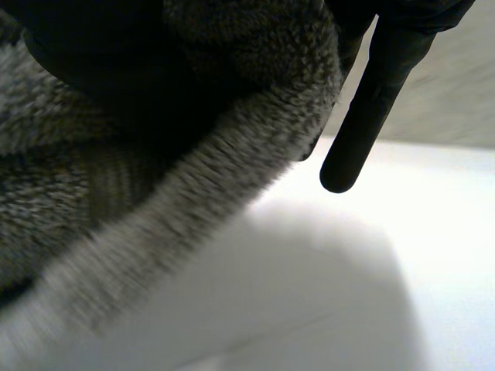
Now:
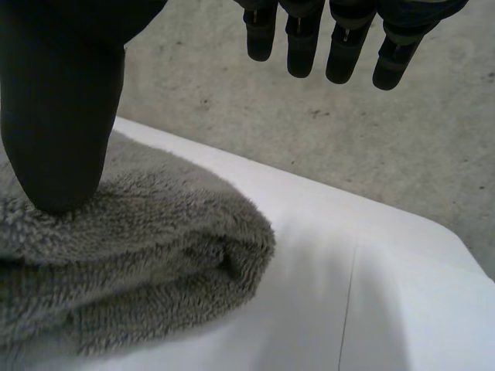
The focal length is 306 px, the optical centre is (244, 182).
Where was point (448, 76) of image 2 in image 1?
out of view
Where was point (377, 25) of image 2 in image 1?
out of view
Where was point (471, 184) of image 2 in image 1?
out of view
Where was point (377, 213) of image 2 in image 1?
out of view
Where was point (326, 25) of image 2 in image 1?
out of view
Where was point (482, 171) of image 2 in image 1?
out of view
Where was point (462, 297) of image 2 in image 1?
out of view
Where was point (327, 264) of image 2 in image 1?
out of view
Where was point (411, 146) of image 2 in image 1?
out of view
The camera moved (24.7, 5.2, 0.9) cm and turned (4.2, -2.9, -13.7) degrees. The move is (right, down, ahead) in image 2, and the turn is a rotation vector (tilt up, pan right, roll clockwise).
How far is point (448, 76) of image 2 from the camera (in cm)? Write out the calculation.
Match in image 1: out of view, so can't triangulate
Depth ≈ 41.3 cm
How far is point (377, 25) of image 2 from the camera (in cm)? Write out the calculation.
Match in image 1: out of view, so can't triangulate
Depth ≈ 43.2 cm
